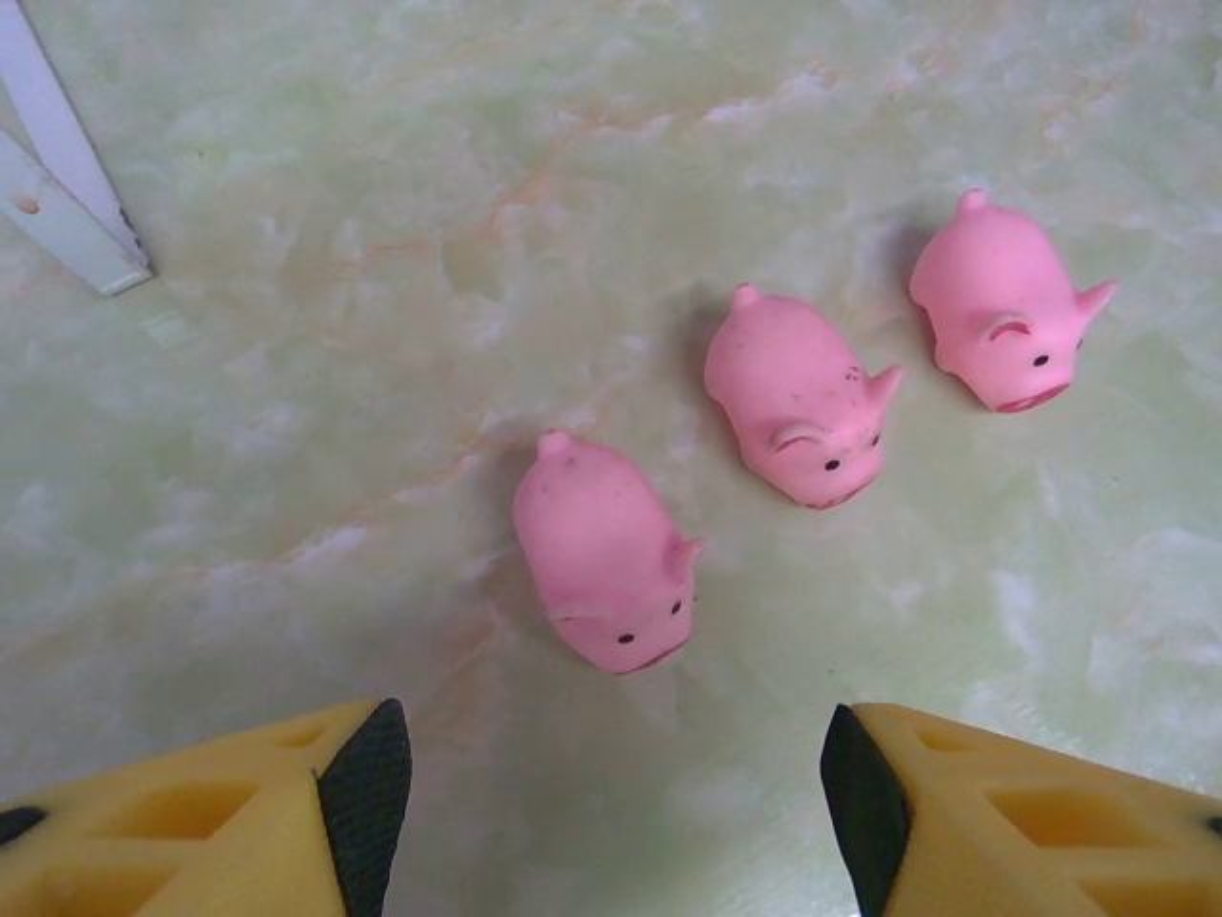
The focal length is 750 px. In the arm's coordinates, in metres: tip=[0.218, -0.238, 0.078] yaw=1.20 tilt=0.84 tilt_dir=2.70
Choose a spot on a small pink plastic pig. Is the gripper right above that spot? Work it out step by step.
Small pink plastic pig: at (999, 297)
Where the gripper would land: (595, 701)
Gap right in the image ≈ 0.086 m
Gap up in the image ≈ 0.086 m
Image right, in the arm's axes = (cos(yaw), sin(yaw)) = (cos(1.20), sin(1.20)) = (0.362, 0.932)
Image up, in the arm's axes = (-sin(yaw), cos(yaw)) = (-0.932, 0.362)
Move = gap right × image right + gap up × image up = 0.086 × (0.362, 0.932) + 0.086 × (-0.932, 0.362) = (-0.049, 0.111) m
Goal = tip + move = (0.218, -0.238) + (-0.049, 0.111) = (0.169, -0.127) m
Distance to move = √((-0.049)² + 0.111²) = 0.121 m
Lined up (within 0.02 m)? 0.121 ≥ 0.02, so no
